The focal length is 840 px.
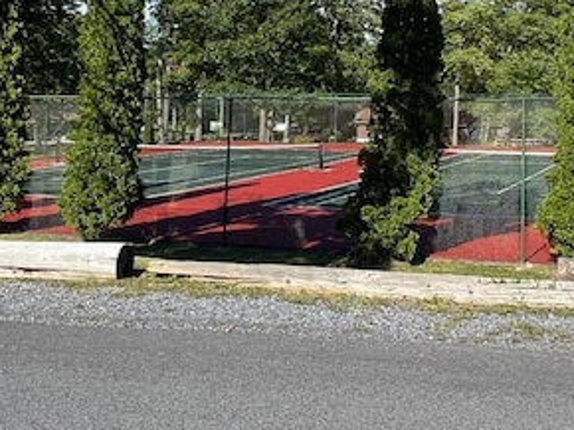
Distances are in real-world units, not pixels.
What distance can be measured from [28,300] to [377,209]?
5146mm

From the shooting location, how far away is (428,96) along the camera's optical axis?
11.6 m

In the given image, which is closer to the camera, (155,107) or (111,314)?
(111,314)

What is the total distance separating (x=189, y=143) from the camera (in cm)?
1926

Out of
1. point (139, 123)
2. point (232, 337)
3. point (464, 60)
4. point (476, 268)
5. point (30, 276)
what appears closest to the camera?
point (232, 337)

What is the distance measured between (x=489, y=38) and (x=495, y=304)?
1688 inches

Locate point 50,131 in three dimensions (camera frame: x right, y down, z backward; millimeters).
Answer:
(-4851, -1762, -17818)

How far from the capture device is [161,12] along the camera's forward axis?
51.8 m

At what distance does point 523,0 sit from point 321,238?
132ft

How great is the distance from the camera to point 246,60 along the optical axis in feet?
166

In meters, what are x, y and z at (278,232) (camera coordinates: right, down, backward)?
(-0.14, 0.29, -15.06)

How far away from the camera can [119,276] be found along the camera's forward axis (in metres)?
9.09

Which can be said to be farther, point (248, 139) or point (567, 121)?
point (248, 139)

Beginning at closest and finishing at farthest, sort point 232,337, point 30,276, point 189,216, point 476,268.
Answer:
point 232,337 → point 30,276 → point 476,268 → point 189,216

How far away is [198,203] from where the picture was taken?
19.2m

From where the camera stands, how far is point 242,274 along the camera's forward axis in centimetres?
882

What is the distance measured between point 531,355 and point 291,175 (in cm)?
2025

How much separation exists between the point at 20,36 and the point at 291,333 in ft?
34.6

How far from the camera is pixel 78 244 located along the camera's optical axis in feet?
30.7

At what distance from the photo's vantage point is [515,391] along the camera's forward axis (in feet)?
16.4

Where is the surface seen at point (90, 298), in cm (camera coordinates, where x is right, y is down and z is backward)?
(-180, 74, -813)

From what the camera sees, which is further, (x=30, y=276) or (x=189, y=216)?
(x=189, y=216)

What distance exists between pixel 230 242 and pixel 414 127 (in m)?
4.08
